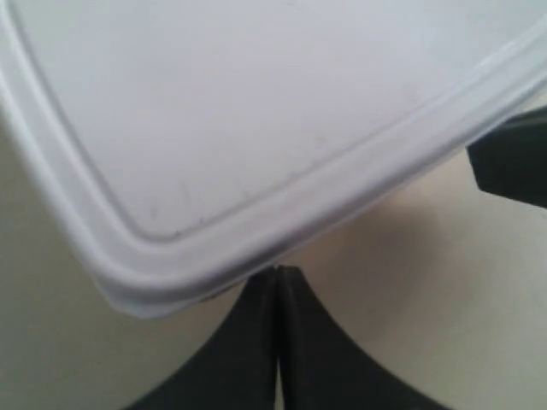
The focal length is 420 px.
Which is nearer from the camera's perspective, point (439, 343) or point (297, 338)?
point (297, 338)

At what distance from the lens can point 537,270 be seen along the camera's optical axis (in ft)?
0.59

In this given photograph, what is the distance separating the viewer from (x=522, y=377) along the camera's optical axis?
16.7 cm

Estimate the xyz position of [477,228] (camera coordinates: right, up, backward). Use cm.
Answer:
(9.0, -1.9, -18.6)

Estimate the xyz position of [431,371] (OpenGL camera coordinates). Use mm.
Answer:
(62, -72, -166)

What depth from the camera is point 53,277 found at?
0.17 m

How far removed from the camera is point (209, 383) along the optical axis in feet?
0.21

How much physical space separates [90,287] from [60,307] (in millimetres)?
13

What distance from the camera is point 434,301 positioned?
17.4cm

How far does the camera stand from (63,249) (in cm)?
17.3

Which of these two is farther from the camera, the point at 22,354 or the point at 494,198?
the point at 494,198

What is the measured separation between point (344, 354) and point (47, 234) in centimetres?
14.6

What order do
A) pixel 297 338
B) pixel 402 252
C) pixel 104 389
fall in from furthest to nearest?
pixel 402 252
pixel 104 389
pixel 297 338

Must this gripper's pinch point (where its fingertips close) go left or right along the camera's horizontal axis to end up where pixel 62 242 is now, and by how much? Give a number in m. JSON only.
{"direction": "left", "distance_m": 0.087}

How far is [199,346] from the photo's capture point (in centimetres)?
16.4

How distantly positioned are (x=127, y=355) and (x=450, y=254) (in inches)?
5.41

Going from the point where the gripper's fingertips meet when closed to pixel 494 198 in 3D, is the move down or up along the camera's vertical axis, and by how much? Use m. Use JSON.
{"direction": "up", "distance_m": 0.026}

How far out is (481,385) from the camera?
165mm

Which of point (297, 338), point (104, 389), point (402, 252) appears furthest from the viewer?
point (402, 252)

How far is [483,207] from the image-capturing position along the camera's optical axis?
189 millimetres

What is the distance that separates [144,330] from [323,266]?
0.07 metres

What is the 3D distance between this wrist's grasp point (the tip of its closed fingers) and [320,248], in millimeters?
63

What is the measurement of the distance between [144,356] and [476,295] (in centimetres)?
13.5

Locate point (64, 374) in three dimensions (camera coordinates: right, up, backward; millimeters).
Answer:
(-77, -70, -158)

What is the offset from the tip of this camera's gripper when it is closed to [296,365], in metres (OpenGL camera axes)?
(0.002, 0.002, 0.048)

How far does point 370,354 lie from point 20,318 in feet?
0.45
